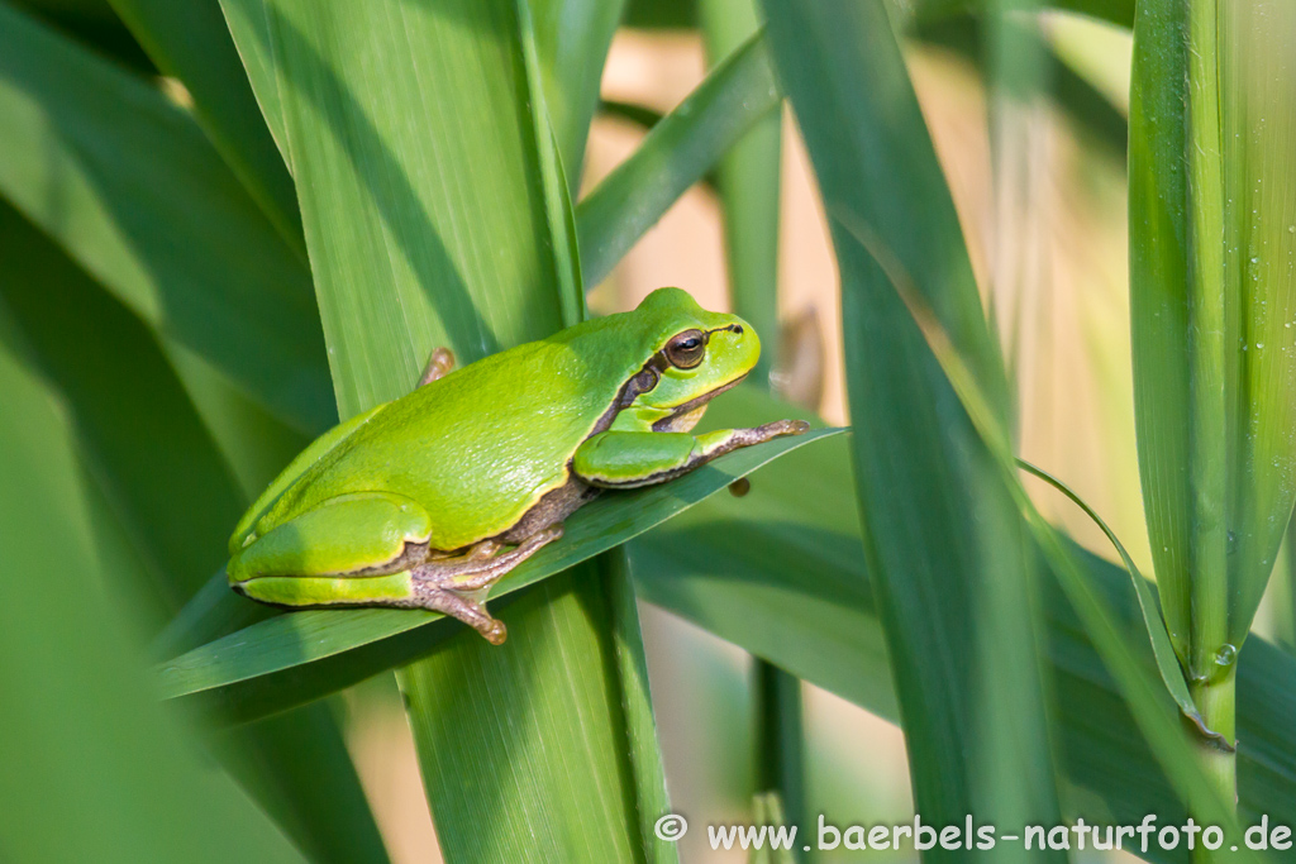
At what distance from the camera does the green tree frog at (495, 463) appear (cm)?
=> Looks like 6.9 cm.
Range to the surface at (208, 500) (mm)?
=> 74 mm or so.
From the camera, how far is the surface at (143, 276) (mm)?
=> I'd say 67 mm.
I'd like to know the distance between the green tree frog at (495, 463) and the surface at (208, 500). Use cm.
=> ~2.4 cm
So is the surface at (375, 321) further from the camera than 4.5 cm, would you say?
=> yes
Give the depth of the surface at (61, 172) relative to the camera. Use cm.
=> Estimated at 6.6 cm.
